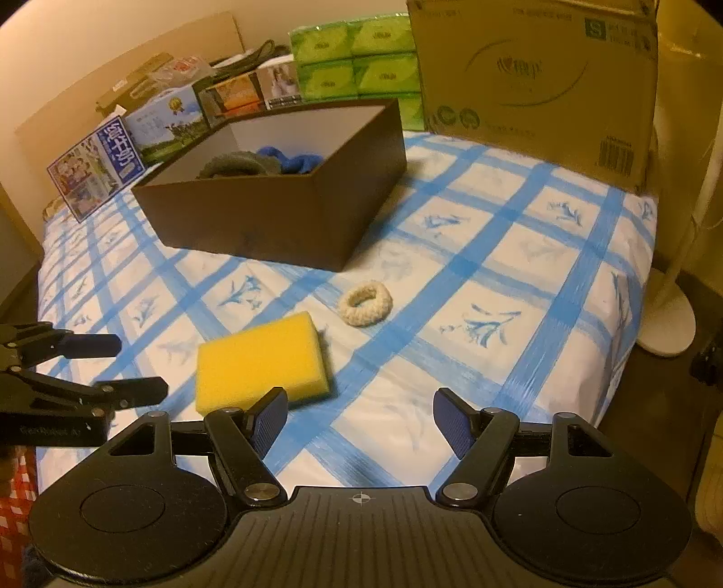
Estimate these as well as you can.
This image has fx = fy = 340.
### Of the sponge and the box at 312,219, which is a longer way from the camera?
the box

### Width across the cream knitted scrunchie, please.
roughly 1.9 inches

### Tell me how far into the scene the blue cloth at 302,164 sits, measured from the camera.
roughly 19.5 inches

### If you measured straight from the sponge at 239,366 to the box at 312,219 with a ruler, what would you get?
roughly 5.9 inches

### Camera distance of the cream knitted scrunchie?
roughly 11.8 inches

